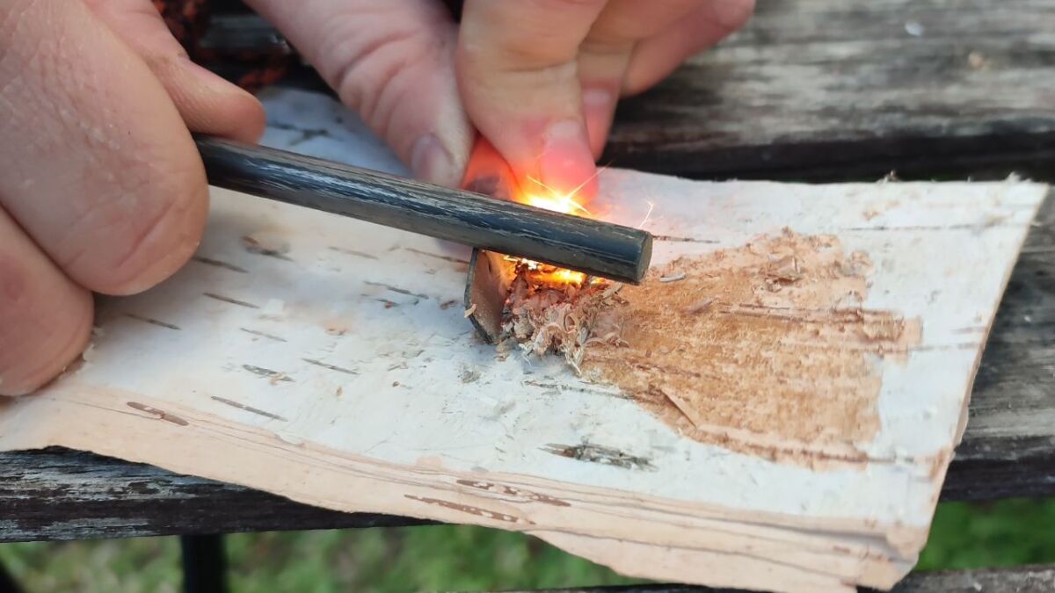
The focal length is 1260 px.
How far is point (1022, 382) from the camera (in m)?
0.205
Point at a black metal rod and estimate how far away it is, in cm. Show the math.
Location: (429, 210)
Endpoints: (201, 156), (648, 261)
Size in the image = √((648 - 201)² + (261 - 156)²) = 459 px
Real size ≈ 7.5 cm
Depth = focal length · real size / size in the image = 1260 · 7.5 / 459 = 20.6 cm
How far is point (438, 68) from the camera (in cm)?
23.9
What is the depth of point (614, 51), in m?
0.243
